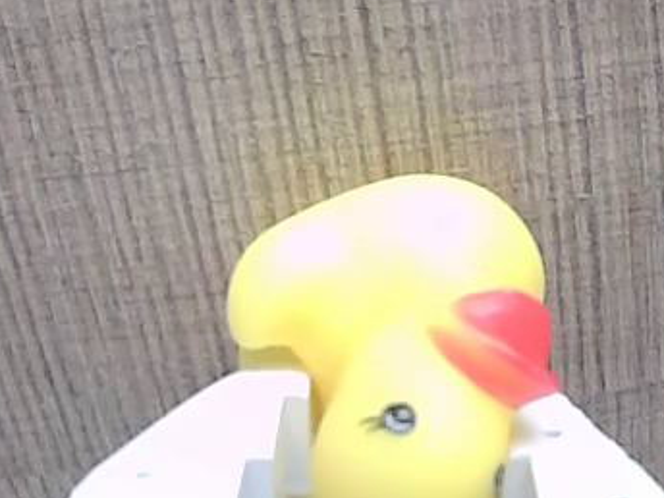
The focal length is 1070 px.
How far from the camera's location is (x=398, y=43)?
103 millimetres

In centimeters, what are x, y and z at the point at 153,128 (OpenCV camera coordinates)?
(-1.8, -1.2, 10.6)

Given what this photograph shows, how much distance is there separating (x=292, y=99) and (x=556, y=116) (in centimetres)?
2.8

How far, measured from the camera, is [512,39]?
10.5 centimetres

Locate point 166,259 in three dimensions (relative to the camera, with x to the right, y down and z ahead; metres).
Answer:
(-0.018, 0.001, 0.113)

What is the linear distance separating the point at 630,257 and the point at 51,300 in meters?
0.07

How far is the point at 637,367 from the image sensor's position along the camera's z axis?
0.13m

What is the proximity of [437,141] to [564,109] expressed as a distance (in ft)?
0.05

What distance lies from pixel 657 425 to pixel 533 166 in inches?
1.68

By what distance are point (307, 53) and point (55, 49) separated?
25 millimetres

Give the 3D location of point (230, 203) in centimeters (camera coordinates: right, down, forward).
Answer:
(-1.1, -0.5, 11.1)

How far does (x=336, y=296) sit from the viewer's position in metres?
0.10

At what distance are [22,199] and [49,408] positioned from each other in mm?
28

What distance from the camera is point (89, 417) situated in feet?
0.40

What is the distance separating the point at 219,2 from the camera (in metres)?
0.10

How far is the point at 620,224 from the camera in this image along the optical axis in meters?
0.12

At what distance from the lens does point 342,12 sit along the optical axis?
4.00 inches

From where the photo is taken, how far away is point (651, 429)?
0.13 metres
